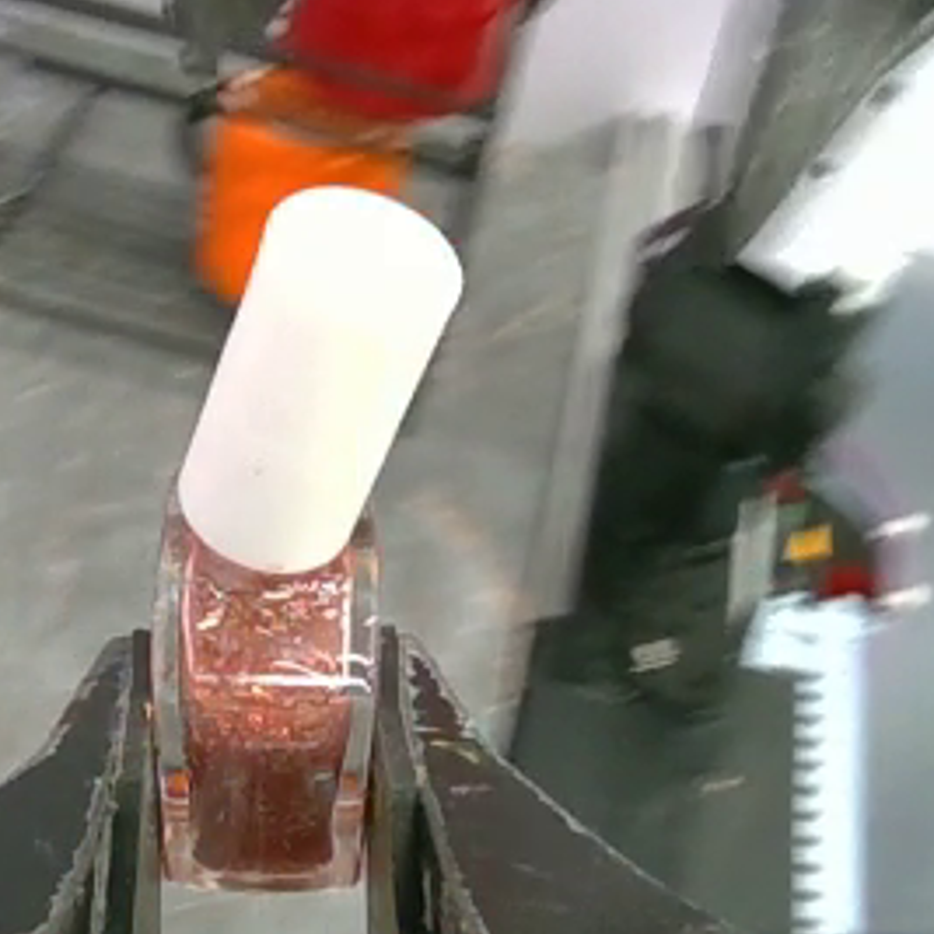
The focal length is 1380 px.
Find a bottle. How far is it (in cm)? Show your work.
Position in the image: (260, 627)
Opposite edges: (171, 518), (370, 553)
Span in the image = √((370 − 171)² + (553 − 518)²) = 202 px
Physical span ≈ 1.9 cm
Distance = focal length × physical span ÷ span in the image = 1380 × 1.9 ÷ 202 = 13.0 cm
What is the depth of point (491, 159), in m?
0.761
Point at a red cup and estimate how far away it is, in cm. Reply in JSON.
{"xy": [400, 26], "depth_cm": 49.7}
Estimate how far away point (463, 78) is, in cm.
51.7
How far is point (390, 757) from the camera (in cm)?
12.8
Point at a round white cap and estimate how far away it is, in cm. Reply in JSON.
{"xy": [355, 281], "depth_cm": 10.4}
